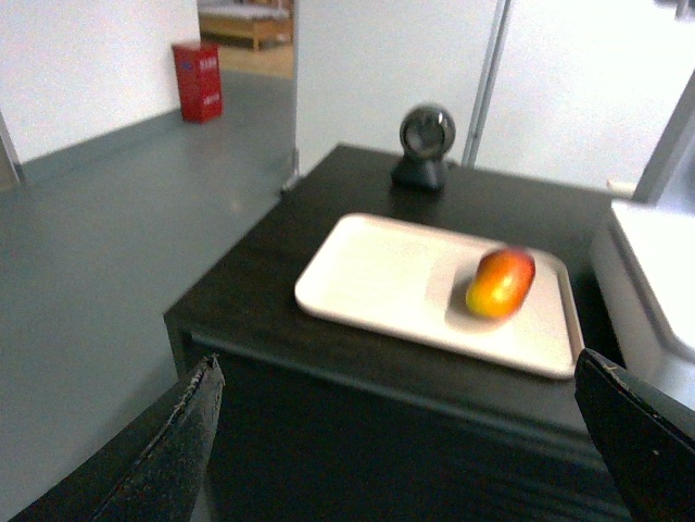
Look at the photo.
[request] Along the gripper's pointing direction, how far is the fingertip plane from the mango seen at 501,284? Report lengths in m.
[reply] roughly 0.304 m
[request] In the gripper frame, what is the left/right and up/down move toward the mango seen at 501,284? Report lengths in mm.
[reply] 141 mm to the right / 171 mm down
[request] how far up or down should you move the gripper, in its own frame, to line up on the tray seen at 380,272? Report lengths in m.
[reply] 0.202 m down
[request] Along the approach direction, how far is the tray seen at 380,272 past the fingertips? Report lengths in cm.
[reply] roughly 38.1 cm
